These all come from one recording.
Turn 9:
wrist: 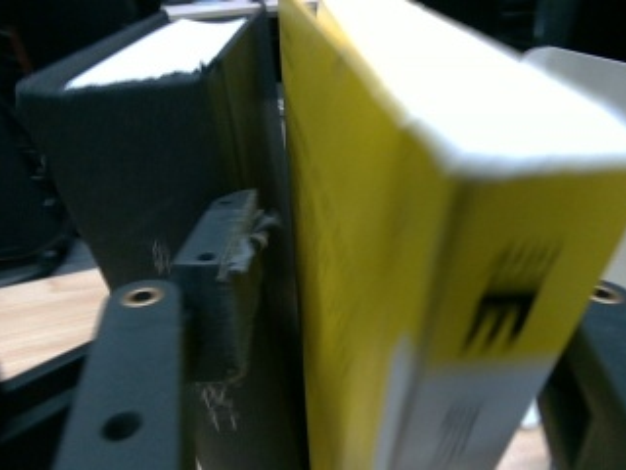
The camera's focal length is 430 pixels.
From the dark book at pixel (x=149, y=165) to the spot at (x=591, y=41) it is 55.6 inches.
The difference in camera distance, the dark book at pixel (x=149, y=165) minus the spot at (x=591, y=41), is -41.3 inches.
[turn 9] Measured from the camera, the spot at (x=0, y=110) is 48.0 inches away.
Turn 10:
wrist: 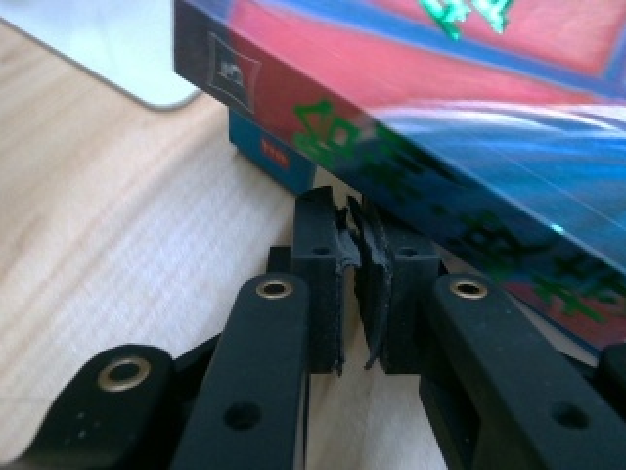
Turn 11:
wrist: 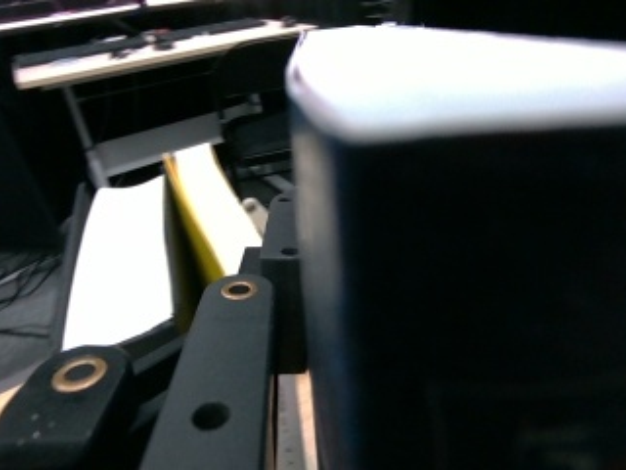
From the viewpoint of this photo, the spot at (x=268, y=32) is 61.7 inches away.
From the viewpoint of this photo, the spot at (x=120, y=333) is 5.7 inches away.
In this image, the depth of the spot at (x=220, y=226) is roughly 7.2 inches.
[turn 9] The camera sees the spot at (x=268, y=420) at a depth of 5.4 inches.
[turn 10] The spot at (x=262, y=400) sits 2.1 inches from the camera.
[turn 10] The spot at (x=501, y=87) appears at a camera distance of 2.9 inches.
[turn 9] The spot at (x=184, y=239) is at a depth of 3.7 inches.
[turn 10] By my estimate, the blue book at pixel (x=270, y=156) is 5.1 inches from the camera.
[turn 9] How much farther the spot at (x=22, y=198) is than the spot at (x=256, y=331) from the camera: 48.4 inches.
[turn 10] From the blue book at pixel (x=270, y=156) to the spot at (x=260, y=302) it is 2.7 inches.
